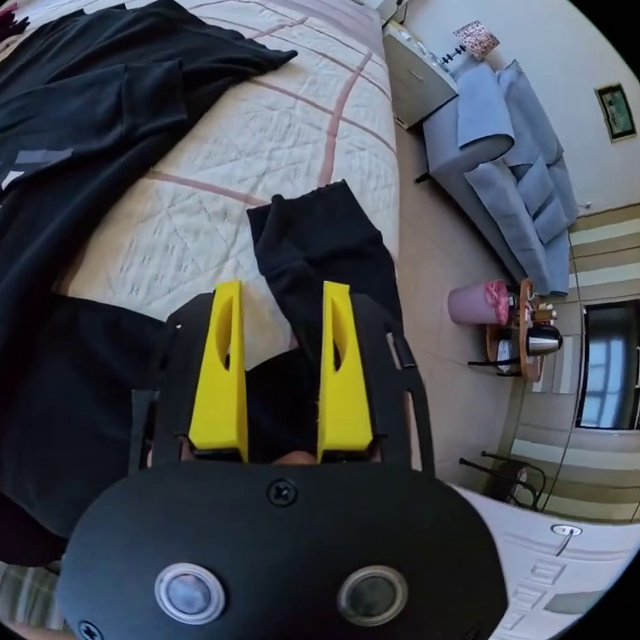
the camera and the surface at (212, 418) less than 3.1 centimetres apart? No.
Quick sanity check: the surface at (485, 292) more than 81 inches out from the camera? No.
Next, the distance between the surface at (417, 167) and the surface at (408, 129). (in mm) Around 397 millimetres.
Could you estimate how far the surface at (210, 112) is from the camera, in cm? Around 16.6 centimetres.
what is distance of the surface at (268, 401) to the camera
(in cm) Around 16.0 centimetres.
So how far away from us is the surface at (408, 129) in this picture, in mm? Around 1374 millimetres.
